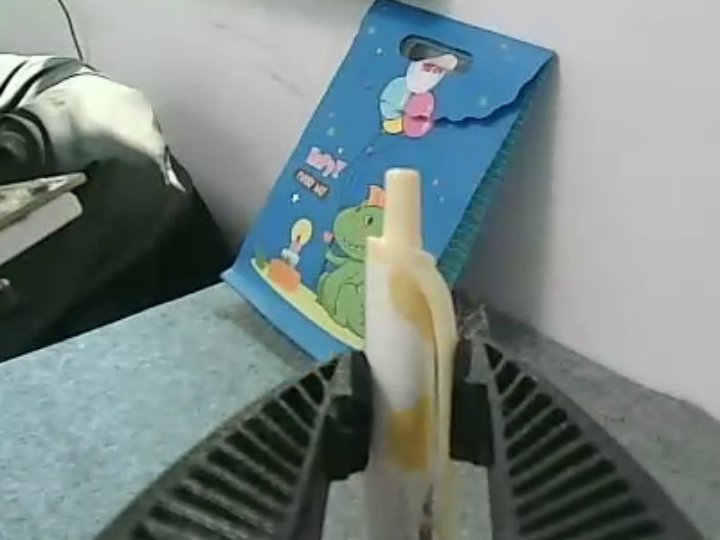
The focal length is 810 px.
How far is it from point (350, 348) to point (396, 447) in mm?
445

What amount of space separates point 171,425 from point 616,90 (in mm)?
358

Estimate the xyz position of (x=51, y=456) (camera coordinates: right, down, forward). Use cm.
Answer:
(-18.6, 11.2, 53.7)

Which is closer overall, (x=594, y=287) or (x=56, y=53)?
(x=594, y=287)

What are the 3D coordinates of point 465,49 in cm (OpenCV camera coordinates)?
(7.4, -15.7, 56.3)

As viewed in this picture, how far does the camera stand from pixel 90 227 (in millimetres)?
760

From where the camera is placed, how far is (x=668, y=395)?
1.775 ft

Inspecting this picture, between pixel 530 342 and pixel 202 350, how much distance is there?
0.244 meters

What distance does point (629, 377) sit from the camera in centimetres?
56.3

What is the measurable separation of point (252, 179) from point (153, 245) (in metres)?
0.147

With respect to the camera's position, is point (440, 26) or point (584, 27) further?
point (440, 26)

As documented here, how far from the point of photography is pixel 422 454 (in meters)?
0.130

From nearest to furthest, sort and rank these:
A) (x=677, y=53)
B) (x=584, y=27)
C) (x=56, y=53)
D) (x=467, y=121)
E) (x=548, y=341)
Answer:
(x=677, y=53), (x=584, y=27), (x=467, y=121), (x=548, y=341), (x=56, y=53)

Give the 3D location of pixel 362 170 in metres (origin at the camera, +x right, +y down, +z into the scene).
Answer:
(0.002, -0.075, 0.607)

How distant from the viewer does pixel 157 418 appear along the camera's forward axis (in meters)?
0.562

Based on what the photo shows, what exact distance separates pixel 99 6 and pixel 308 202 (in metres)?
0.584

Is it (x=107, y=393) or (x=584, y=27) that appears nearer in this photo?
(x=584, y=27)

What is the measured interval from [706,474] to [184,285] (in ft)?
1.739

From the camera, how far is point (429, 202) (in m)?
0.555

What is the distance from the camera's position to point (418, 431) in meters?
0.129

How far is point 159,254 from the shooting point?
79.6 centimetres

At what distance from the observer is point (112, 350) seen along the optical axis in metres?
0.638

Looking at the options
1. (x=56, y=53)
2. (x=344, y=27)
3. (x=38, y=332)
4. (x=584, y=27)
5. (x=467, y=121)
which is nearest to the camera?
(x=584, y=27)
